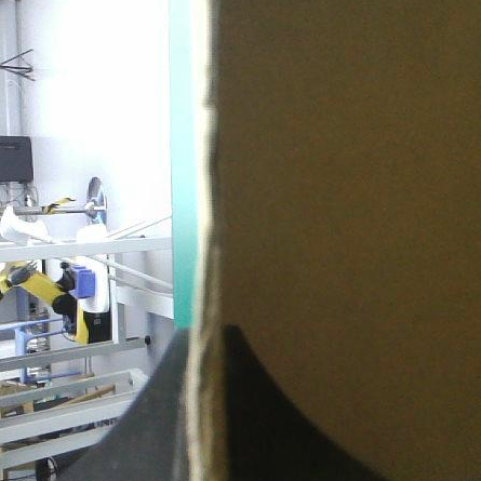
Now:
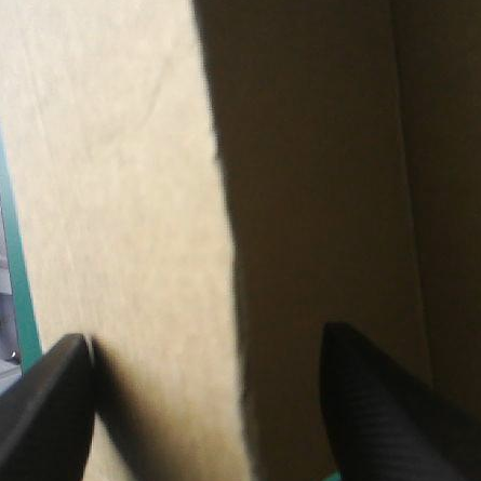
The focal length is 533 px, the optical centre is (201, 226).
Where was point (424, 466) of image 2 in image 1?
on the gripper
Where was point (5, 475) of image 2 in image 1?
on the gripper
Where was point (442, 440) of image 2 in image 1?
on the gripper
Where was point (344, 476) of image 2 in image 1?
on the gripper
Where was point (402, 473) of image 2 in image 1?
on the gripper
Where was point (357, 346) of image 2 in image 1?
on the gripper
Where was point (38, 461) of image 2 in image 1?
on the gripper
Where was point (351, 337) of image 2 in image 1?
on the gripper
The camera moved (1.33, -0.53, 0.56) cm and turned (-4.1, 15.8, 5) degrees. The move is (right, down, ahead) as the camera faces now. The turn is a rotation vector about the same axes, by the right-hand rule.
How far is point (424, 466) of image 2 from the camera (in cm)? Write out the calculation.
Same point in image 1: it moves with the camera, so can't triangulate
Depth by eye ≈ 6.9 cm
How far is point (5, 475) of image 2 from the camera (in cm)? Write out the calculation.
Same point in image 1: it moves with the camera, so can't triangulate
Depth by eye ≈ 7.0 cm
